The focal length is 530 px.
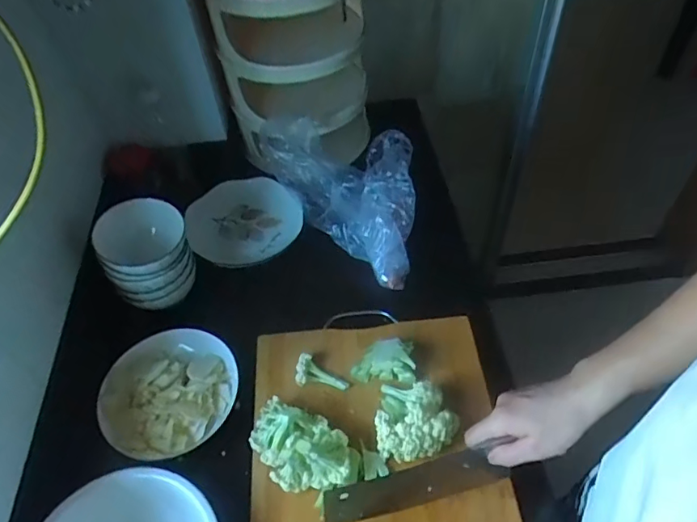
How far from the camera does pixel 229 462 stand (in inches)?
24.95

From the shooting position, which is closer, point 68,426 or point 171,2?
point 68,426

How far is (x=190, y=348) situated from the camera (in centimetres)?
68.8

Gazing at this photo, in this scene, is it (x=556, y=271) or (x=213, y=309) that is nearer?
(x=213, y=309)

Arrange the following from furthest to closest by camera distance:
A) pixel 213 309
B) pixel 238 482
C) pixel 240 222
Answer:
pixel 213 309 > pixel 240 222 > pixel 238 482

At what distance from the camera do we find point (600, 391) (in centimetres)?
45.3

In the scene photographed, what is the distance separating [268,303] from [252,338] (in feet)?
0.296

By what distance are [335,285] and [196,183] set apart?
0.957ft

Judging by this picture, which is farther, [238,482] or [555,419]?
[238,482]

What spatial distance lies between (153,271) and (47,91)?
11.62 inches

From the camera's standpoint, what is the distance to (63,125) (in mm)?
738

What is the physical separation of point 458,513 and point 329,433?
0.511 ft

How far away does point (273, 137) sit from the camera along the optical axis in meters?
0.807

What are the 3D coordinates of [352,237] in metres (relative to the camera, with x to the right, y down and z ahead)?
(0.007, -0.035, 0.781)

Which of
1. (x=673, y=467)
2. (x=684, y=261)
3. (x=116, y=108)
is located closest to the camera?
(x=673, y=467)

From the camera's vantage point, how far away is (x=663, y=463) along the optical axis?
31.3cm

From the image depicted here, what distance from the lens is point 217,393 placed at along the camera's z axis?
0.664 meters

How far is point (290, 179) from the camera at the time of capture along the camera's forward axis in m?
0.836

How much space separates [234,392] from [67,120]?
0.448m

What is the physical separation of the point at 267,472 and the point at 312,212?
401 millimetres

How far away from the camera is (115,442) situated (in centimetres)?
62.3

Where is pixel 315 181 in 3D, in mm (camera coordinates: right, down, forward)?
(-52, -127, 840)

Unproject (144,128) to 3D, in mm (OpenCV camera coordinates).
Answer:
(-314, -203, 812)
